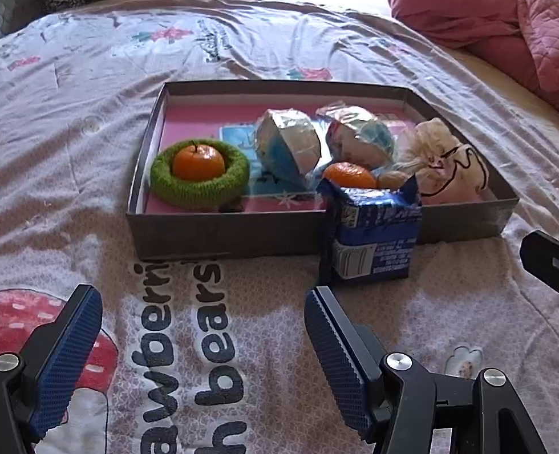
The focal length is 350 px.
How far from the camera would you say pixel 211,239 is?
approximately 21 cm
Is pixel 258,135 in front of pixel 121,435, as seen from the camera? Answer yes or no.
no
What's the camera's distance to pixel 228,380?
approximately 16 cm
